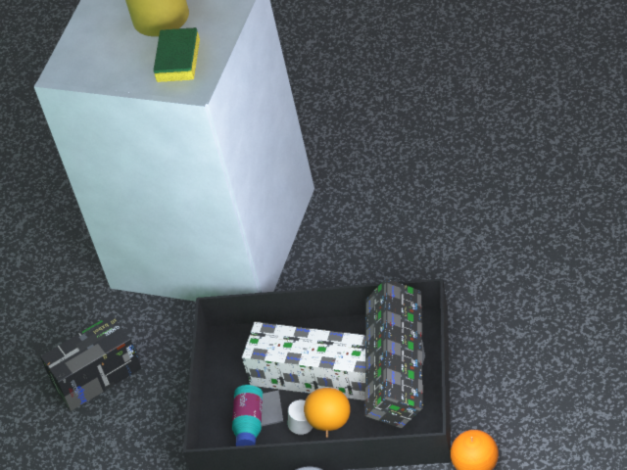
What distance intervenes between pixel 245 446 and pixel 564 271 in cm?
61.2

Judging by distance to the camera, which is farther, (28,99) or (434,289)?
(28,99)

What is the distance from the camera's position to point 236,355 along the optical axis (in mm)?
3112

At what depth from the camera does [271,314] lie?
3.13 m

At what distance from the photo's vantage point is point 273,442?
117.72 inches

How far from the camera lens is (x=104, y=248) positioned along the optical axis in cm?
316.4

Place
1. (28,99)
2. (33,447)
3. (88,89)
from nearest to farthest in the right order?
(88,89) → (33,447) → (28,99)

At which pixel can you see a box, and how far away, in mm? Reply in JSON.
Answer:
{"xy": [306, 359], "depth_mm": 2988}

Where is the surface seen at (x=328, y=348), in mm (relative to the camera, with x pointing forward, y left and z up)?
(2996, -24, -176)

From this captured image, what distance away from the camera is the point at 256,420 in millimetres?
2973

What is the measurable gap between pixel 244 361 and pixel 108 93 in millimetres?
483

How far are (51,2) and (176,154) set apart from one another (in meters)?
0.96

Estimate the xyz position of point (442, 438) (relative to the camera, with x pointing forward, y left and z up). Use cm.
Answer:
(286.8, -19.2, -30.3)

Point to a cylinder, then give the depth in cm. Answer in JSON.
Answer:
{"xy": [298, 418], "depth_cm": 295.2}

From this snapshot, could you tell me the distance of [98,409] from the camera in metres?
3.09

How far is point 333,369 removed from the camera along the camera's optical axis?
2970mm

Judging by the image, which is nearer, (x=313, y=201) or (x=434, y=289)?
(x=434, y=289)

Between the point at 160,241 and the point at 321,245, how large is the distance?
29.6cm

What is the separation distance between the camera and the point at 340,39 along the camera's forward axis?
3557mm
